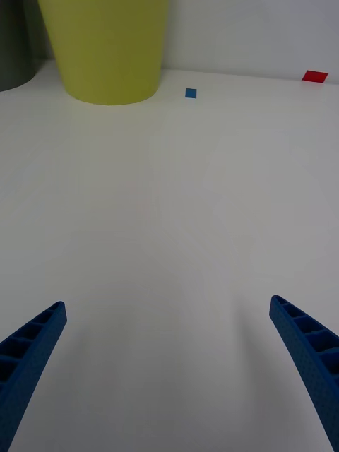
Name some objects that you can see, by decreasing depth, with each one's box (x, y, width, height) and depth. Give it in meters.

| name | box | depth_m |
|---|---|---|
| red square sticker | [302, 71, 26, 12] | 0.540 |
| blue square sticker | [185, 88, 12, 11] | 0.465 |
| yellow bucket | [39, 0, 129, 105] | 0.359 |

